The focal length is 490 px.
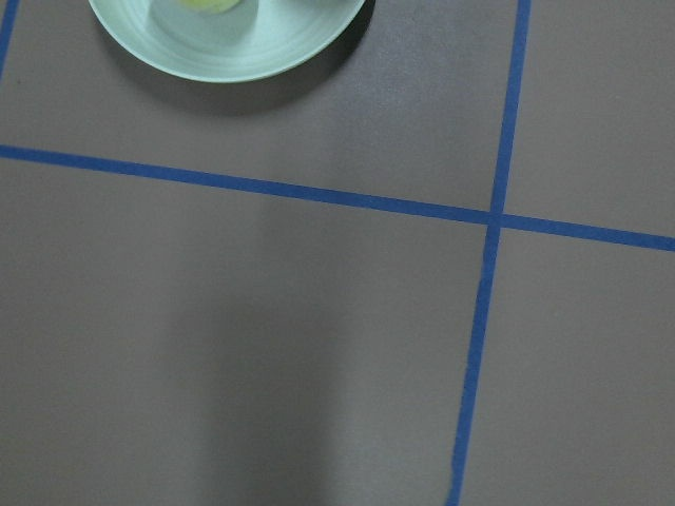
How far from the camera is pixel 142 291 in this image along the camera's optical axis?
0.363 metres

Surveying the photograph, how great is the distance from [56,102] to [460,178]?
313mm

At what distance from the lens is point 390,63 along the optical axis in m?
0.371

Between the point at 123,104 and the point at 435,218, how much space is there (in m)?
0.252

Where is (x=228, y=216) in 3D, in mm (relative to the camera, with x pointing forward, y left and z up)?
(366, 83, 26)

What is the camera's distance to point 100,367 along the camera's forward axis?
36.1cm

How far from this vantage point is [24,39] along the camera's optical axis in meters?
0.377

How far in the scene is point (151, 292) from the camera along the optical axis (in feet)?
1.191

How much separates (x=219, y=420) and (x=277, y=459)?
0.167 feet

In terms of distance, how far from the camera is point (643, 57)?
1.210ft

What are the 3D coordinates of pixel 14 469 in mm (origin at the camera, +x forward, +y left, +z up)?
(357, 239, -161)

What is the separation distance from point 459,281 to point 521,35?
19.5 centimetres

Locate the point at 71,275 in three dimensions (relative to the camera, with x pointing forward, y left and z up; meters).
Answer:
(0.365, 0.200, -0.018)

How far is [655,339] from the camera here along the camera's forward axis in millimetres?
355

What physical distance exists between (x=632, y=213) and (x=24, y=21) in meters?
0.487

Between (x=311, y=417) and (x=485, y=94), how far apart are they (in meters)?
0.274

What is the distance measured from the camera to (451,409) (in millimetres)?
355

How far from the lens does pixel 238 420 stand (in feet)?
1.171
